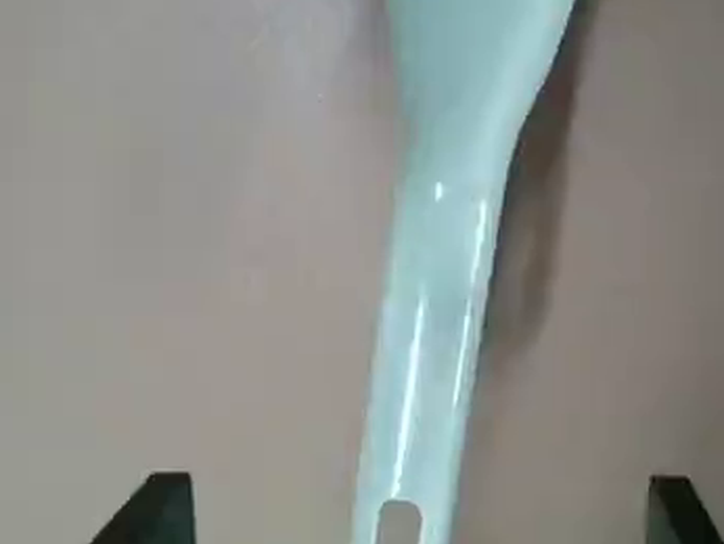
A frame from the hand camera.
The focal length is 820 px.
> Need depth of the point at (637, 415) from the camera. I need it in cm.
approx. 26.9 cm
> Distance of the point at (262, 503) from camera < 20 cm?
no
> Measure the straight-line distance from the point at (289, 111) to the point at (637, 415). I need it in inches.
approx. 6.0 in
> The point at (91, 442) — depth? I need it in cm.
approx. 33.3 cm
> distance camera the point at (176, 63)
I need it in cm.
approx. 22.5 cm
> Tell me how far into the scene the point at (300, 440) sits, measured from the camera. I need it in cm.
approx. 30.9 cm
